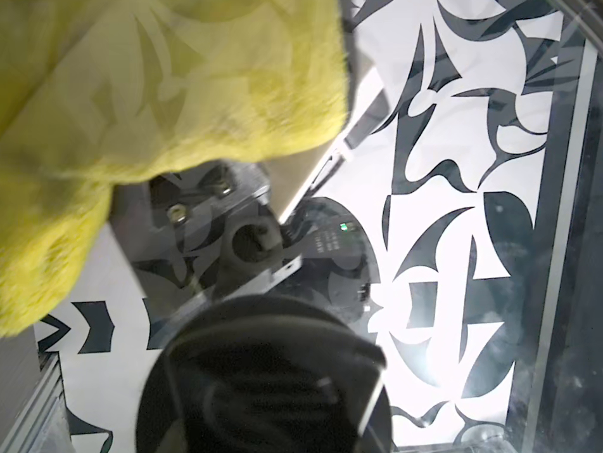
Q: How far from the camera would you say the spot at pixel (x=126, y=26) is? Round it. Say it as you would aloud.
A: eleven centimetres
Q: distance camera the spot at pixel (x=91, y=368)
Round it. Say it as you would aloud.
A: seventy-seven centimetres
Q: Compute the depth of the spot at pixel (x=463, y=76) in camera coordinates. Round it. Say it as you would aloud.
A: seventy-six centimetres
